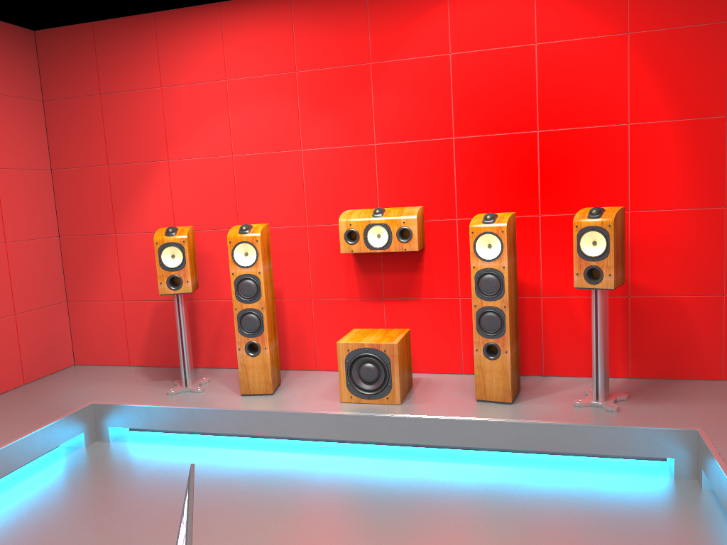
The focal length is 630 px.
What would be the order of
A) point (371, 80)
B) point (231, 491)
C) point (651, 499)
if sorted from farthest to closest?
point (371, 80) → point (231, 491) → point (651, 499)

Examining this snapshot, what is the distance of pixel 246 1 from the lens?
4104 mm

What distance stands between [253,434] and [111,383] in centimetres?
130

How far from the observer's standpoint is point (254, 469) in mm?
3410

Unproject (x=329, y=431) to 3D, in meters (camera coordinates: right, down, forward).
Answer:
(-0.19, 0.88, 3.50)

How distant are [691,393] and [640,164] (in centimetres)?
131

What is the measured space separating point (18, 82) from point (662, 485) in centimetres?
472

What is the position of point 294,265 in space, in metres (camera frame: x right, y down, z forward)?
(-0.46, -0.05, 4.27)

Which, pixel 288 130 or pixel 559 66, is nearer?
pixel 559 66

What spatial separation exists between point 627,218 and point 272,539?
102 inches

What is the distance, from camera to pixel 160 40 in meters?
4.31

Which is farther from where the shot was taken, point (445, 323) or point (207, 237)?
point (207, 237)

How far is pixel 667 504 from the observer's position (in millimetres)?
2801

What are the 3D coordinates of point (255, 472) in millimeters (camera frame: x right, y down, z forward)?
(-575, 1071, 3363)

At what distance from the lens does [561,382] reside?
378 centimetres

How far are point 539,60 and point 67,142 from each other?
336 cm

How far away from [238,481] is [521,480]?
1.44m

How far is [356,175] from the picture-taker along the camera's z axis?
4065 millimetres

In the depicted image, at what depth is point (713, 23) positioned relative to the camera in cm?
341

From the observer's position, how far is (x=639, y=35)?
11.5ft

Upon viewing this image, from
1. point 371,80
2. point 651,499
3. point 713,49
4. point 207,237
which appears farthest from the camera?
point 207,237

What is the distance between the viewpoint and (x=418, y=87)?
12.7 ft

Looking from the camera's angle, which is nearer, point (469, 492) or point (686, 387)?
point (469, 492)
